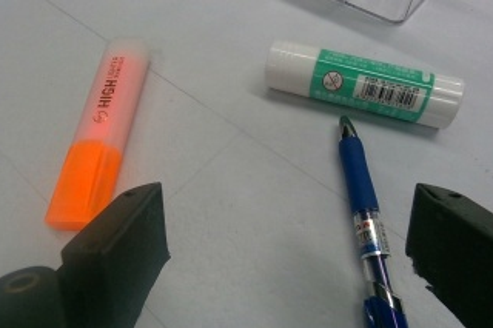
Prompt: Check which of the green-and-white glue stick seen at (x=364, y=83) and the blue pen seen at (x=368, y=231) is farther from the camera.
Response: the green-and-white glue stick

Prompt: width of the orange highlighter seen at (x=99, y=131)?
Response: 2.4 centimeters

Prompt: Please compute the straight-line distance between the green-and-white glue stick seen at (x=364, y=83) and the orange highlighter seen at (x=99, y=131).
Response: 13.2 centimeters

Prompt: what depth is the orange highlighter seen at (x=99, y=131) at
Response: 16.4 centimeters

